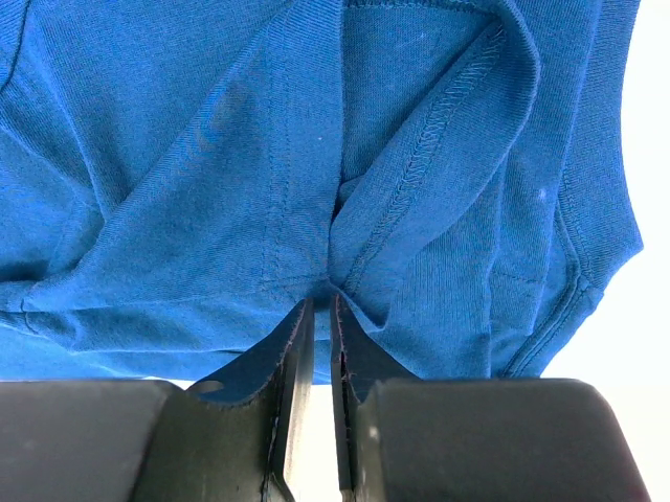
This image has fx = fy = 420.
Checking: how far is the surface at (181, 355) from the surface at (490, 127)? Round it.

roughly 6 in

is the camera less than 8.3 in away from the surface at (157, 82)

yes

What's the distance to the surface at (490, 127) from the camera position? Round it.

The camera is 5 in from the surface at (490, 127).

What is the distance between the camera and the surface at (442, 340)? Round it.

7 in, roughly.

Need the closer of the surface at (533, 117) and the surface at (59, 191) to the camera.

I'd say the surface at (533, 117).

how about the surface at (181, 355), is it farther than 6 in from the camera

yes

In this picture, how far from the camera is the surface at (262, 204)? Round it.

Around 6 in.

